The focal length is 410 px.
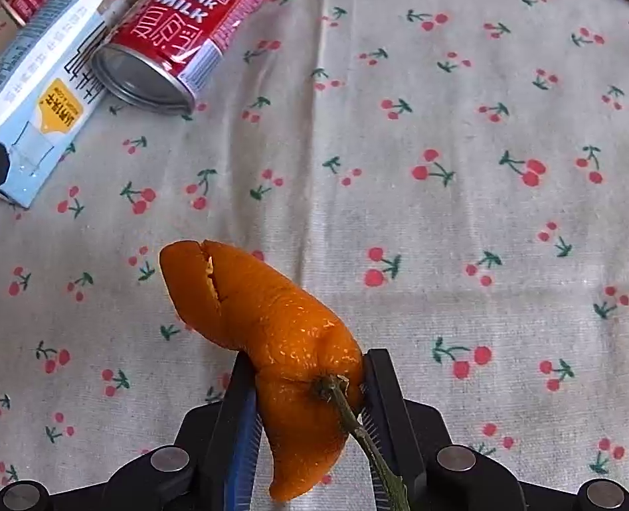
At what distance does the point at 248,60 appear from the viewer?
20.6 centimetres

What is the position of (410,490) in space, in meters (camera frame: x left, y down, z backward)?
(-0.016, 0.039, -0.073)

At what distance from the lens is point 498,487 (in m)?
0.07

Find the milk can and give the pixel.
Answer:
[186, 21]

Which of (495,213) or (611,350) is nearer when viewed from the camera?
(611,350)

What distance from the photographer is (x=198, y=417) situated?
9.4 centimetres

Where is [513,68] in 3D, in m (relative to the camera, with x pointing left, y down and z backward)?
(-0.085, -0.079, -0.184)

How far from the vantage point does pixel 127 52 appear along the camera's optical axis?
162 millimetres

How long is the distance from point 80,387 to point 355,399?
0.11m

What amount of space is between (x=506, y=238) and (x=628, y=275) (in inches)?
1.90

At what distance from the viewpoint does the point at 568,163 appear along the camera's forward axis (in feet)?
0.54

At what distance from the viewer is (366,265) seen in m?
0.16

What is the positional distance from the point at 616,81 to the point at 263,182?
0.16 meters

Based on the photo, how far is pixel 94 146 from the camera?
204 millimetres

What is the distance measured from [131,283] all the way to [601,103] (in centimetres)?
20.5

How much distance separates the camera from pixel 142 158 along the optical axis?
0.647ft

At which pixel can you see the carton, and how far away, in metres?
[37,83], 0.173 metres

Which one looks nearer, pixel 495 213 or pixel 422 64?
pixel 495 213

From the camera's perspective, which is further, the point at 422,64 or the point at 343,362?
the point at 422,64
